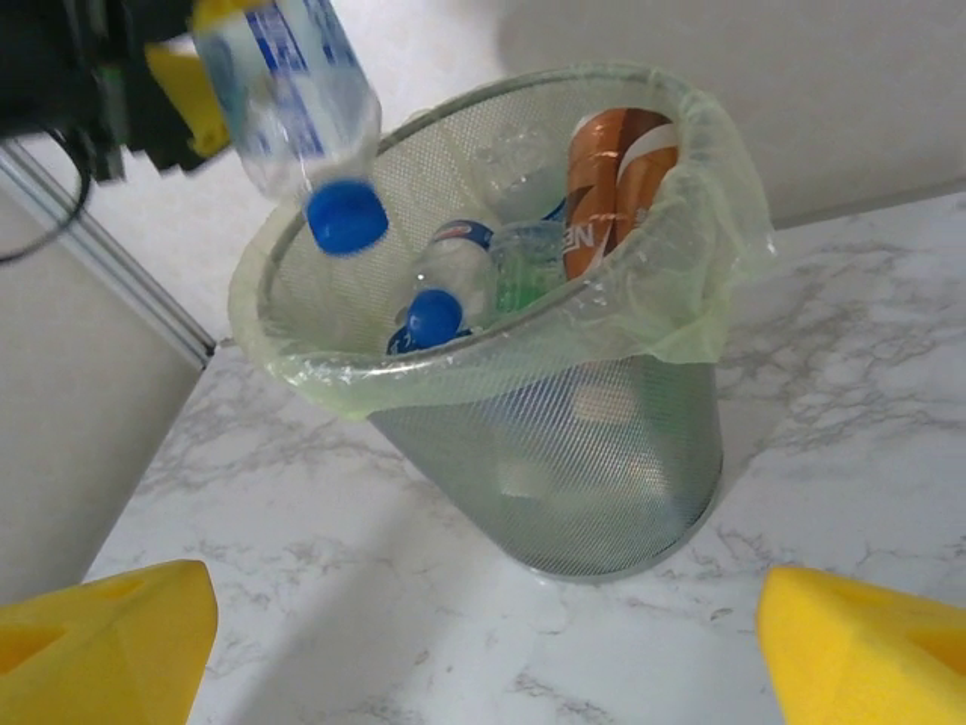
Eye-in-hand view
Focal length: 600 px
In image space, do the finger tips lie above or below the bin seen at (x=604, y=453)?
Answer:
In the image, the finger tips are below the bin seen at (x=604, y=453).
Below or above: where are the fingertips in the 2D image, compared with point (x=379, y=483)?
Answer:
The fingertips appear below point (x=379, y=483) in the 2D image.
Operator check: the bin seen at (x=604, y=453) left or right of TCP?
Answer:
The answer is right.
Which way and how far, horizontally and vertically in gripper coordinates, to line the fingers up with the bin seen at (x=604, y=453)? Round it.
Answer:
Move 2 in right and 4 in down.
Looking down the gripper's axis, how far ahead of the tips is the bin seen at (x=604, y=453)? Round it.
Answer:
Approximately 8 in.
